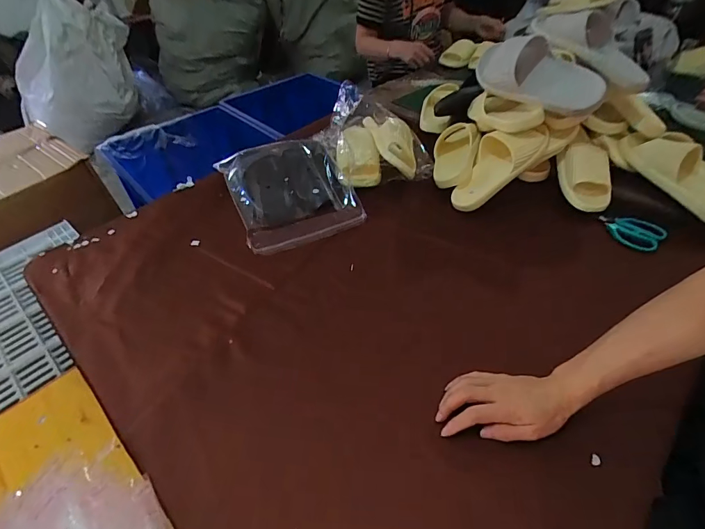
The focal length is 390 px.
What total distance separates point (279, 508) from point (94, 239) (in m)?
0.655

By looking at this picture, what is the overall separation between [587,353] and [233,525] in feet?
1.622

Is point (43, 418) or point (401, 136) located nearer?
point (43, 418)

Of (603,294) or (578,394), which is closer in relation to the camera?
(578,394)

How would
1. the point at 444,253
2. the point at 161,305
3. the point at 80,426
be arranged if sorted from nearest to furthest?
1. the point at 80,426
2. the point at 161,305
3. the point at 444,253

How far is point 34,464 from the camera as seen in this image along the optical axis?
1.734ft

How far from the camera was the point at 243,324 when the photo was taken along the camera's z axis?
617 mm

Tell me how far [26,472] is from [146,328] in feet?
0.757

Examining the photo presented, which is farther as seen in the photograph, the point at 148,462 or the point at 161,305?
the point at 161,305

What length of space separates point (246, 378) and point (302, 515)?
0.197 m

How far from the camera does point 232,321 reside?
623 millimetres

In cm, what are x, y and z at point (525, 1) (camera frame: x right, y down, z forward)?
(72.3, -109.7, 161.9)

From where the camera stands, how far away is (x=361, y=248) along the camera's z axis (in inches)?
29.24

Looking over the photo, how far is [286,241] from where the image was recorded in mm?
761

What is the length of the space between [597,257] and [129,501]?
803 mm

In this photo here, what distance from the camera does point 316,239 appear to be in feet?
2.502

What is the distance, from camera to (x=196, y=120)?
1.545 m

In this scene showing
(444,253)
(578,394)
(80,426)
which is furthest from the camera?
(444,253)

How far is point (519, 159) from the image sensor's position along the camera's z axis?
775 mm

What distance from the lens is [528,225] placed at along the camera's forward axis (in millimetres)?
786

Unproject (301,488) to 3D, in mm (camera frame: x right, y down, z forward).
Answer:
(-70, 309, 535)

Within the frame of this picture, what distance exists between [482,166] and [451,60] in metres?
0.932

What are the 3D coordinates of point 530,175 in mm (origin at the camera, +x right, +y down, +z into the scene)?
(389, -196, 850)
